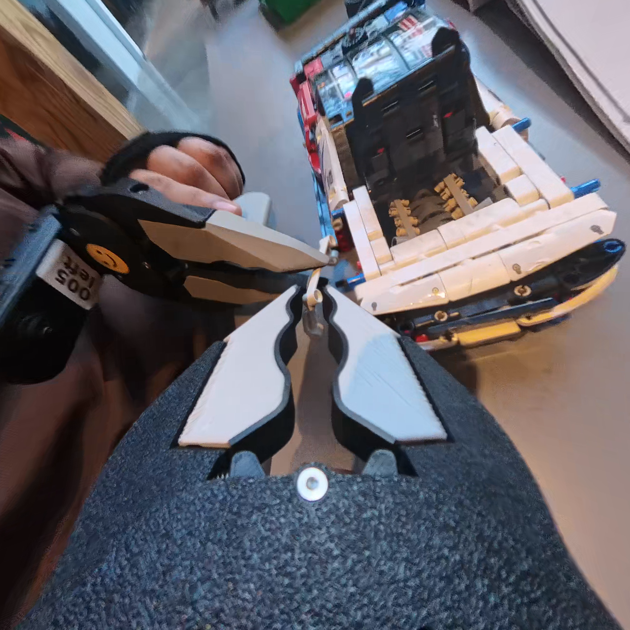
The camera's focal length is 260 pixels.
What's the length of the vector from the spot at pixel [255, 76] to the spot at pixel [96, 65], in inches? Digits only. 196.1
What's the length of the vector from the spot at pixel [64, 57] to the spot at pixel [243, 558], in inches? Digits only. 44.5
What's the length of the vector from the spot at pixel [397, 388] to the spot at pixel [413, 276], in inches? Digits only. 2.7
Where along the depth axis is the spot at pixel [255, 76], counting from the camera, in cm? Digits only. 38.8
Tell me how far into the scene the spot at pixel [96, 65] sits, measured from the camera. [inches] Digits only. 134.2
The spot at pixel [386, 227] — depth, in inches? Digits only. 6.3
